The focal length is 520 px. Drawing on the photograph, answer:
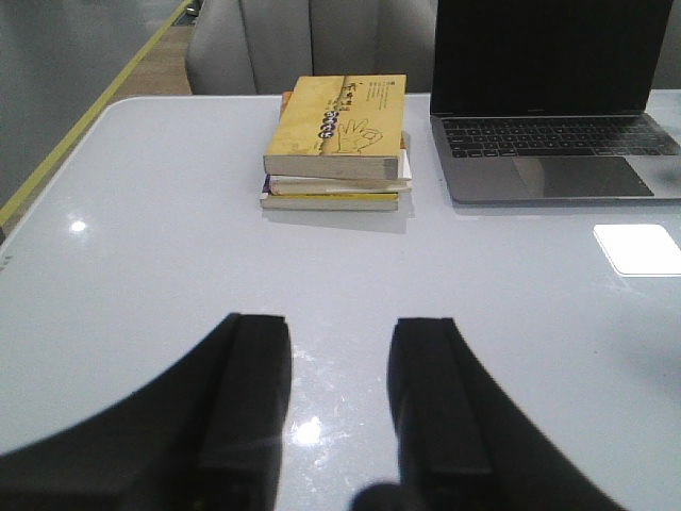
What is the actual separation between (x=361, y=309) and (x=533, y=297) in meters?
0.16

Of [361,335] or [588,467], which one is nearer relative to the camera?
[588,467]

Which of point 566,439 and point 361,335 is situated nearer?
point 566,439

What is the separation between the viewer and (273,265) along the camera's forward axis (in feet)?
1.68

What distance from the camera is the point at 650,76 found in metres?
0.72

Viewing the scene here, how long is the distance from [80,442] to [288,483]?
1.023ft

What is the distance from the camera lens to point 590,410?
0.39m

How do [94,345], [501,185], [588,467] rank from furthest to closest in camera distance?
[501,185]
[94,345]
[588,467]

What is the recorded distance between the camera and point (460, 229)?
0.55 metres

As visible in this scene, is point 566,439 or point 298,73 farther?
point 298,73

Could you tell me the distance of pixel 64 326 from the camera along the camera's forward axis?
0.45 m

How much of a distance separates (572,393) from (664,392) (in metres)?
0.07

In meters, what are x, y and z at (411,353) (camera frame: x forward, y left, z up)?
(0.098, -0.013, -0.023)

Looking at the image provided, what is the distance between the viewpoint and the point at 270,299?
0.47 m

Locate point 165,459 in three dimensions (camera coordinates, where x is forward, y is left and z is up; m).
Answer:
(0.066, 0.022, -0.029)

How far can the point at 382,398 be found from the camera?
1.296 ft

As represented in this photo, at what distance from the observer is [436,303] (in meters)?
0.47

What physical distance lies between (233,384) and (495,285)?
42.9cm

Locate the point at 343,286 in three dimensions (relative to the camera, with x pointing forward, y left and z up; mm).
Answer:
(487, -2, -51)

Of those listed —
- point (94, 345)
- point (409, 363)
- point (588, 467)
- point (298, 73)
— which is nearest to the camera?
point (409, 363)

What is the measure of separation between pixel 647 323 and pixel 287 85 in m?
0.81

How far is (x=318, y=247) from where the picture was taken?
20.97 inches

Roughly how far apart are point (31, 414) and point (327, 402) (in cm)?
21.8
